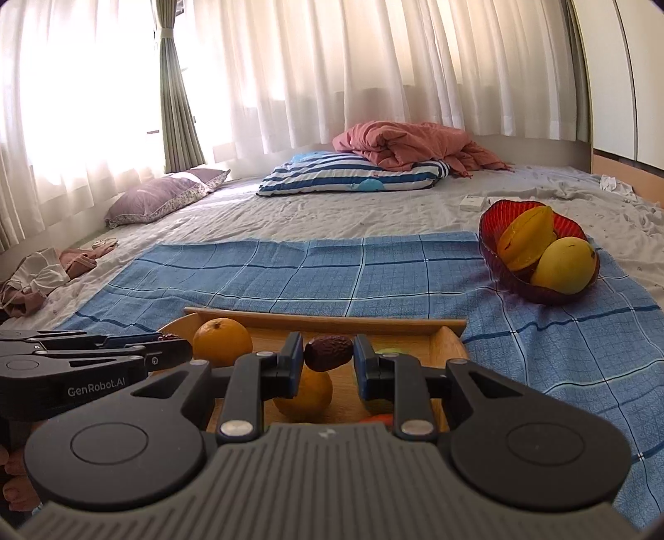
> What's the camera's distance to the spot at pixel (325, 427)?
57 mm
> How far does the camera sit from the spot at pixel (516, 220)?
417 mm
> Can you tell how far the spot at pixel (360, 286) is from the camera?
456 mm
